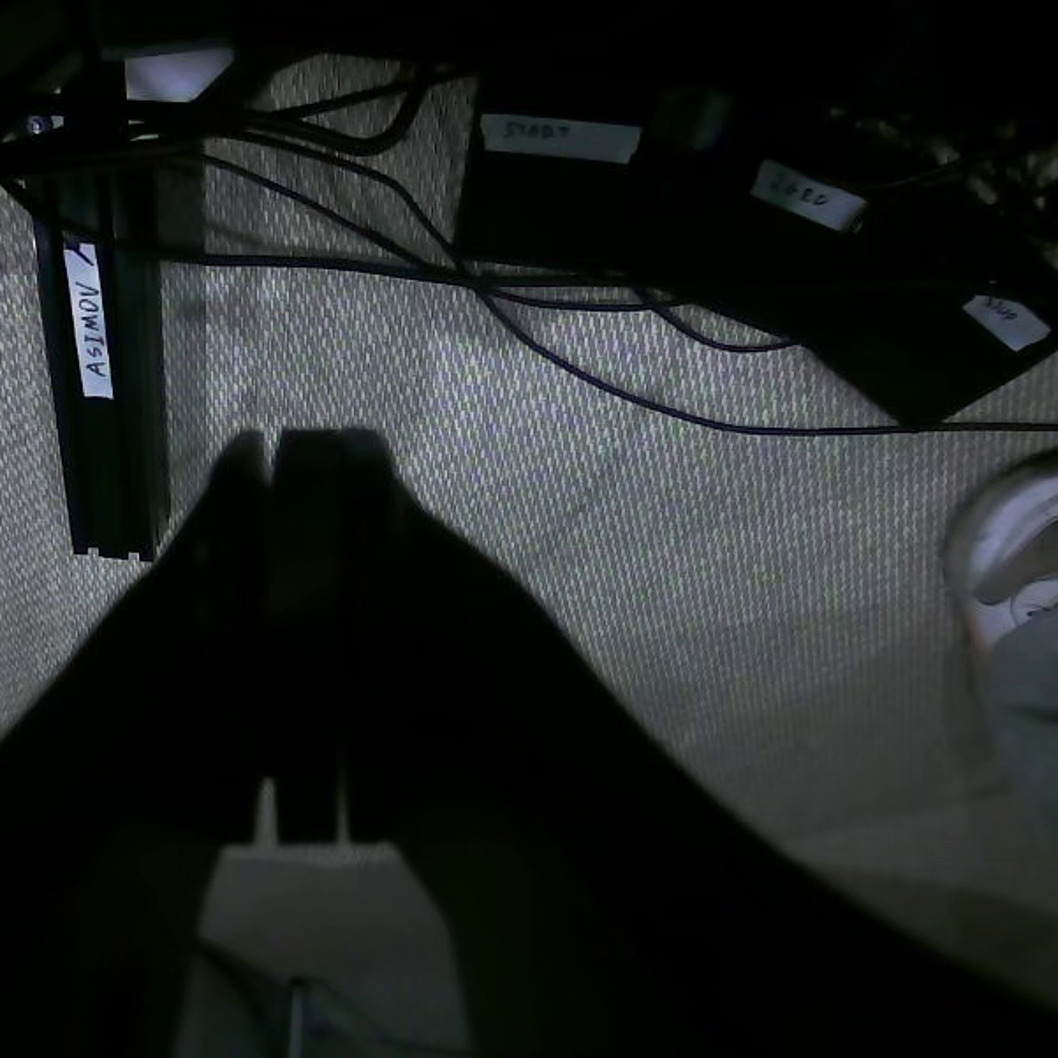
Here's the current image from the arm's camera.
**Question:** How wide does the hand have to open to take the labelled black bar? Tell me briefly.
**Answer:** The breadth of the labelled black bar is about 76 millimeters.

